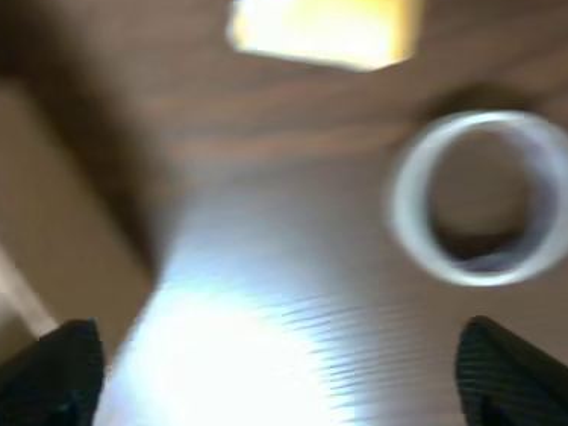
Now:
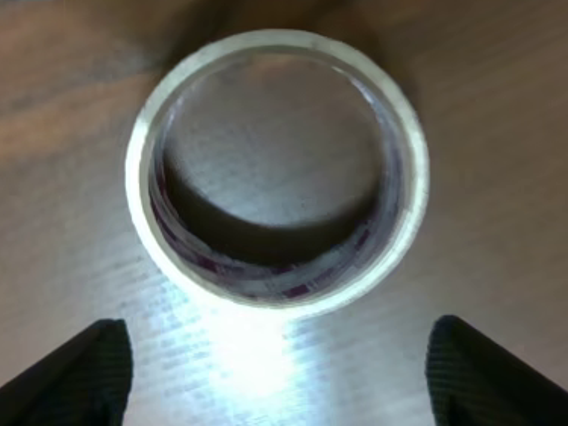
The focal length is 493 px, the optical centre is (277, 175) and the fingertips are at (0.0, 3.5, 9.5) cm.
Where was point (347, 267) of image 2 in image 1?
[508, 262]
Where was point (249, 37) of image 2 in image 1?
[487, 115]
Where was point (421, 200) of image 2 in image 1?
out of view
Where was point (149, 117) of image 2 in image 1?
[425, 157]
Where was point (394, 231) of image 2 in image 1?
[542, 245]
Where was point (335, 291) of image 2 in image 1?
[501, 273]
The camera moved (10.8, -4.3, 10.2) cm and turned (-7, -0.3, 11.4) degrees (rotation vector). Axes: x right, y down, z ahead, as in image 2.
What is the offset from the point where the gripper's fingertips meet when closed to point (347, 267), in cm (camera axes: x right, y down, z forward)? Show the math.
Same point in image 1: (508, 262)
Lens distortion: small
Without the rotation = (508, 262) rotated by (7, 0.3, -11.4) degrees = (516, 154)
Shift in x = 516 - 347 = 169 px
Pixels from centre = 516 - 277 = 239 px
Depth = (focal length * move right - pixels from centre * move ahead) / shift = (493 * 10.8 - 239 * 10.2) / 169 = (5324.4 - 2437.8) / 169 = 2886.6 / 169 = 17.1 cm
Right of the camera = (x - centre x) * depth / focal length = (347 - 277) * 17.1 / 493 = 2.4 cm
Down from the camera = (y - centre y) * depth / focal length = (267 - 175) * 17.1 / 493 = 3.2 cm
Offset = (right, down, depth) - fingertips = (2.4, 3.2, 17.1) - (0.0, 3.5, 9.5) = (2.4, -0.3, 7.6) cm
Would closing now pinch that exact spot? no
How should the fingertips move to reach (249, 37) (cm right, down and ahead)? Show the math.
Same point in image 1: (487, 115)
Lens distortion: small
Without the rotation = (487, 115) rotated by (7, 0.3, -11.4) degrees = (473, 11)
Shift in x = 473 - 249 = 224 px
Pixels from centre = 473 - 277 = 196 px
Depth = (focal length * move right - pixels from centre * move ahead) / shift = (493 * 10.8 - 196 * 10.2) / 224 = (5324.4 - 1999.2) / 224 = 3325.2 / 224 = 14.8 cm
Right of the camera = (x - centre x) * depth / focal length = (249 - 277) * 14.8 / 493 = -0.8 cm
Down from the camera = (y - centre y) * depth / focal length = (37 - 175) * 14.8 / 493 = -4.1 cm
Offset = (right, down, depth) - fingertips = (-0.8, -4.1, 14.8) - (0.0, 3.5, 9.5) = (-0.8, -7.6, 5.3) cm
Would closing now pinch that exact spot? no
